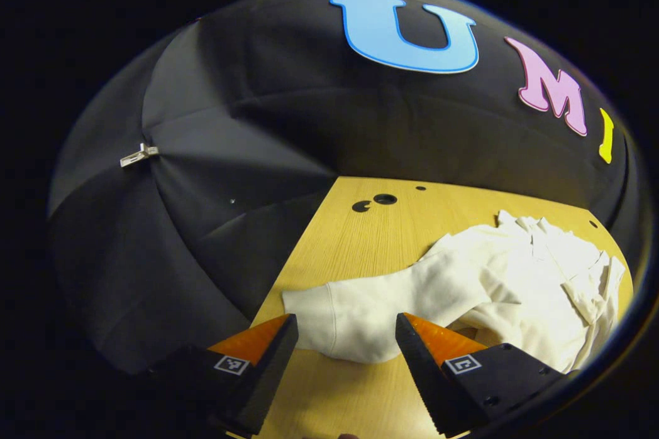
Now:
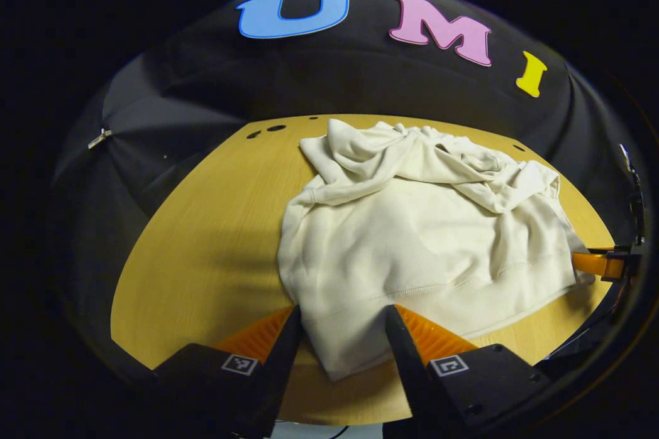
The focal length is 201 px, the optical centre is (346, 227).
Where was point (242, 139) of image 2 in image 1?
[344, 206]
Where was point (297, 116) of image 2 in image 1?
[399, 180]
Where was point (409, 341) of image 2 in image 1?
on the gripper
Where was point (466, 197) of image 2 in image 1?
[578, 317]
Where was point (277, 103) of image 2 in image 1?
[380, 160]
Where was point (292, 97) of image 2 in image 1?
[401, 155]
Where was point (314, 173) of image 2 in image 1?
hidden
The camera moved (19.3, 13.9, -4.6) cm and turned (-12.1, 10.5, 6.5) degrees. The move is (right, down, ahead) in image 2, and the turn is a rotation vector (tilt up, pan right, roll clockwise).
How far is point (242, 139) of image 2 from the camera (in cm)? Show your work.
In image 1: (344, 206)
Lens distortion: too large to triangulate
Estimated depth ≈ 44.9 cm
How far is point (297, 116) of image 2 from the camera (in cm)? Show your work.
In image 1: (399, 180)
Lens distortion: too large to triangulate
Estimated depth ≈ 56.2 cm
